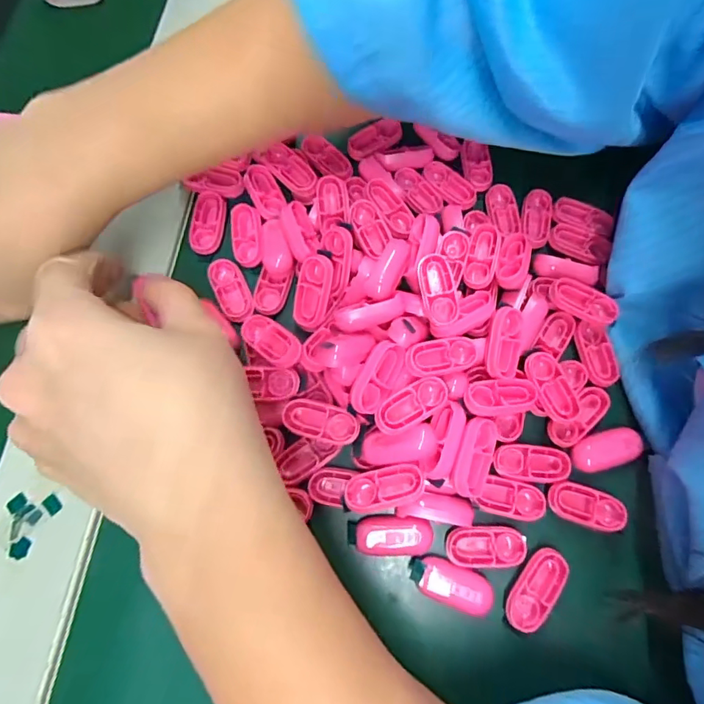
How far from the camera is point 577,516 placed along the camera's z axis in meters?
0.212

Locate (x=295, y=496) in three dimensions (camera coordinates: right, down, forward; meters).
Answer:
(-0.023, 0.062, 0.222)

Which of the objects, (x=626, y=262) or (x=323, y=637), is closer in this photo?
(x=323, y=637)

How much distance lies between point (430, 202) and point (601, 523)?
17.8cm

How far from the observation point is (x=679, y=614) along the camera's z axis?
16.9cm

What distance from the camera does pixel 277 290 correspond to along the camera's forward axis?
9.54 inches

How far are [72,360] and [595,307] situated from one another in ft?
0.719

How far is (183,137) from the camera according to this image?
196 millimetres

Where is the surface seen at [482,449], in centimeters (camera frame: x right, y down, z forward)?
(5.9, 4.2, 21.2)

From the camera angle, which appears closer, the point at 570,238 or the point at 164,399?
the point at 164,399

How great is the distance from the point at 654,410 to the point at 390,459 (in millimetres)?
123

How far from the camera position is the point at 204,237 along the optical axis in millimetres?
253

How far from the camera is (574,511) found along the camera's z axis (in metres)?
0.213

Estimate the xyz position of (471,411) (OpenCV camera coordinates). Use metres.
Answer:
(0.054, 0.026, 0.212)

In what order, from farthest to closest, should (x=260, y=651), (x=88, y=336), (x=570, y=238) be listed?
(x=570, y=238) > (x=88, y=336) > (x=260, y=651)

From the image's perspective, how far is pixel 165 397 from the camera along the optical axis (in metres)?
0.167

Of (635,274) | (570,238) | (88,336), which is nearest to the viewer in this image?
(88,336)

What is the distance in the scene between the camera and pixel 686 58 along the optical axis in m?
0.162

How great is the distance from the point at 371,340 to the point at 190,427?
8.9cm

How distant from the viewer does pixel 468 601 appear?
0.673 feet

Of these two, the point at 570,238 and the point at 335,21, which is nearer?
the point at 335,21

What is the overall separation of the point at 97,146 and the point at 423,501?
0.193 metres

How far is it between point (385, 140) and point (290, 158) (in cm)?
5.5
